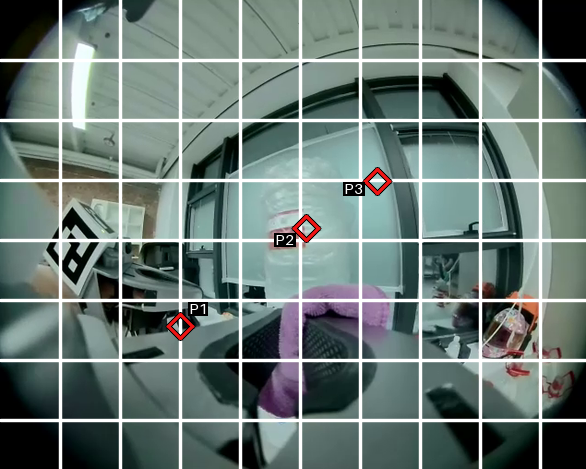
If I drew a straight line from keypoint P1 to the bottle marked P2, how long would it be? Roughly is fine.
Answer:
They're about 1123 mm apart.
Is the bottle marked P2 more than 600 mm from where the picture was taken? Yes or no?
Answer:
no
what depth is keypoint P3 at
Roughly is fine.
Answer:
I'd estimate 811 mm.
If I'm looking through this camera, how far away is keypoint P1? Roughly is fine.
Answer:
I'd say 716 mm.
